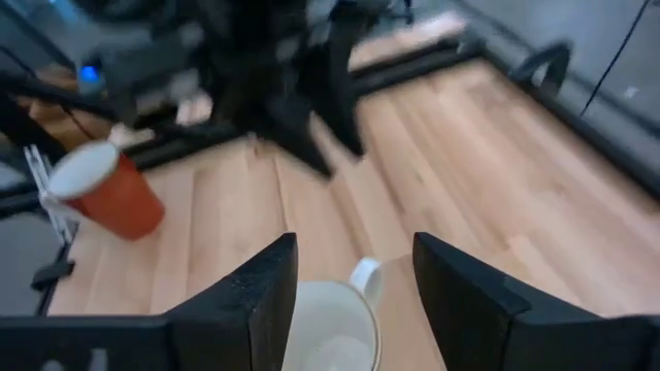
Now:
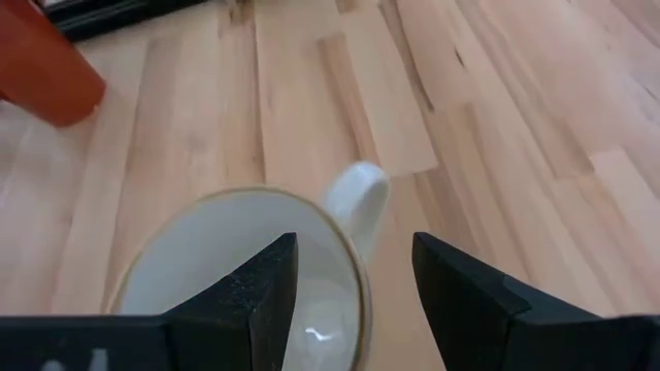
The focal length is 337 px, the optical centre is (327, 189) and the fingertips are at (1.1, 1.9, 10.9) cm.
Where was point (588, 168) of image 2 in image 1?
[507, 247]
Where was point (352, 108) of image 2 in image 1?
[351, 217]
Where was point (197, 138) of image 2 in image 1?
[242, 244]
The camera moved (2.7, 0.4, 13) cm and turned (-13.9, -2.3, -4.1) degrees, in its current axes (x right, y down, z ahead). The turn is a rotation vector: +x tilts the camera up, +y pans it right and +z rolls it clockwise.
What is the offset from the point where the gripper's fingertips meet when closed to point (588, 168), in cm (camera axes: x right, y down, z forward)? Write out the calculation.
Match in image 1: (507, 247)
Lens distortion: small
With the camera's turn undone = (507, 247) rotated by (13.9, 2.3, 4.1) degrees = (520, 178)
Shift in x = 520 - 588 = -68 px
Pixels from centre = 520 - 327 = 193 px
Depth = (focal length · move right - pixels from centre · move ahead) / shift = (337 · 2.7 - 193 · 13) / (-68) = (909.9 - 2509) / (-68) = -1599.1 / (-68) = 23.5 cm
Right of the camera ≈ 18.5 cm
Down from the camera ≈ -1.5 cm
From the fingertips = (right, down, depth) - fingertips = (18.5, -1.5, 23.5) - (1.1, 1.9, 10.9) = (17.4, -3.4, 12.6) cm
Is that point where the fingertips would close? no
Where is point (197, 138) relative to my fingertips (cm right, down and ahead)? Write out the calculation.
Match in image 1: (242, 244)
Lens distortion: small
With the camera's turn undone = (242, 244) rotated by (13.9, 2.3, 4.1) degrees = (256, 156)
Shift in x = 256 - 197 = 59 px
Pixels from centre = 256 - 327 = -71 px
Depth = (focal length · move right - pixels from centre · move ahead) / shift = (337 · 2.7 - (-71) · 13) / 59 = (909.9 - (-923)) / 59 = 1832.9 / 59 = 31.1 cm
Right of the camera = (x - centre x) · depth / focal length = (197 - 327) · 31.1 / 337 = -12.0 cm
Down from the camera = (y - centre y) · depth / focal length = (138 - 189) · 31.1 / 337 = -4.7 cm
From the fingertips = (right, down, depth) - fingertips = (-12.0, -4.7, 31.1) - (1.1, 1.9, 10.9) = (-13.1, -6.6, 20.2) cm
Is that point where the fingertips would close? no
